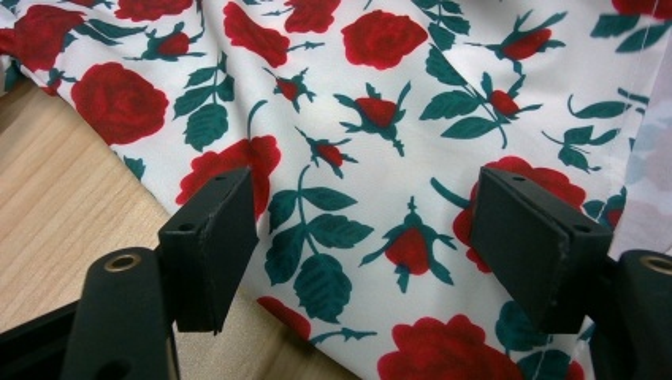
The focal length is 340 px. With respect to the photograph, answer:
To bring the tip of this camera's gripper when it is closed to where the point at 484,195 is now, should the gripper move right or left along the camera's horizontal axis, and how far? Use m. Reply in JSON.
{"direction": "right", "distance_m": 0.026}

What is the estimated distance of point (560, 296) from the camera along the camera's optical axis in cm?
6.3

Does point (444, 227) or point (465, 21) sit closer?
point (444, 227)

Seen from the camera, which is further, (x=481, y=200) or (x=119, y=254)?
(x=481, y=200)

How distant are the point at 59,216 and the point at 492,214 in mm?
131

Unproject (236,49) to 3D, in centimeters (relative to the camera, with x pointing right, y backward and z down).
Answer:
(-3.6, -12.7, -5.2)

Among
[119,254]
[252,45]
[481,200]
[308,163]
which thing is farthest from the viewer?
[252,45]

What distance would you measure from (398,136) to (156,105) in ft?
0.288

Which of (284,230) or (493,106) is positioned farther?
(493,106)

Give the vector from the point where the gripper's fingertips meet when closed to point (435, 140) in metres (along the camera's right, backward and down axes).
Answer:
(0.023, -0.001, -0.023)

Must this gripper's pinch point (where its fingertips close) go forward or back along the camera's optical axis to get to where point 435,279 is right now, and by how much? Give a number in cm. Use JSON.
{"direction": "back", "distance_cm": 2.0}

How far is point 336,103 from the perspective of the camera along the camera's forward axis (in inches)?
4.89

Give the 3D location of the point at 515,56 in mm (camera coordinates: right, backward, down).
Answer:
(68, -128, -50)

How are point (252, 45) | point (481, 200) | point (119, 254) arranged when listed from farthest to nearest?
point (252, 45) → point (481, 200) → point (119, 254)

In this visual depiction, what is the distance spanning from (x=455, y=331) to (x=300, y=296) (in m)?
0.041

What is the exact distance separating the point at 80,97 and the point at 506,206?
14.2 cm

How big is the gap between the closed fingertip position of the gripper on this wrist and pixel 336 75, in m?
0.054

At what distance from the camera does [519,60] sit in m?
0.127

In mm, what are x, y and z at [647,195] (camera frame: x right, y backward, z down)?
(94, -103, 2)

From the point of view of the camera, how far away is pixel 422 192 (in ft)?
0.350

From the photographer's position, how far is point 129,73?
12.8cm

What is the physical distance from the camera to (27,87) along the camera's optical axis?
0.454 ft

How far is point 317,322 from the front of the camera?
0.090m

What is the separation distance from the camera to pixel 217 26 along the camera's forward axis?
0.134 meters

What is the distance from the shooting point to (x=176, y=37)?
141mm

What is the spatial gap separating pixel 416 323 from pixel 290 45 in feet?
0.367
